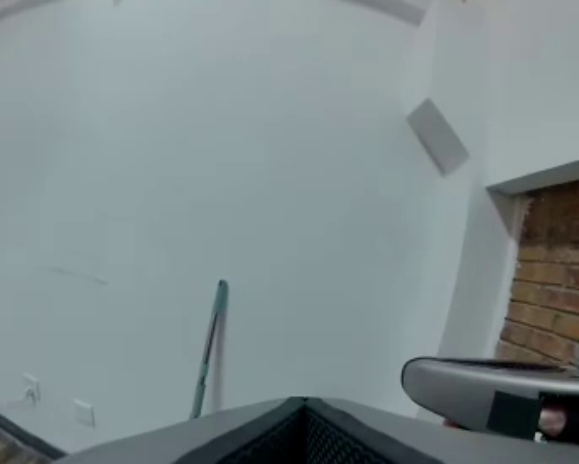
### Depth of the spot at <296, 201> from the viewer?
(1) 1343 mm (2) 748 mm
(2) 748 mm

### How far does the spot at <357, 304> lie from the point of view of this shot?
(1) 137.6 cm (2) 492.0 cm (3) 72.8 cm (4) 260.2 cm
(3) 72.8 cm

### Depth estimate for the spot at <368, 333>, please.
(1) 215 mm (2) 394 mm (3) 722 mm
(3) 722 mm

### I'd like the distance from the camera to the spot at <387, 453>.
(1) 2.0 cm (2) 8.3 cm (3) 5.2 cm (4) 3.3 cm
(3) 5.2 cm

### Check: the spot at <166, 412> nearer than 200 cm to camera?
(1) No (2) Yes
(2) Yes

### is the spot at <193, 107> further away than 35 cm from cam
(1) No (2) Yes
(2) Yes

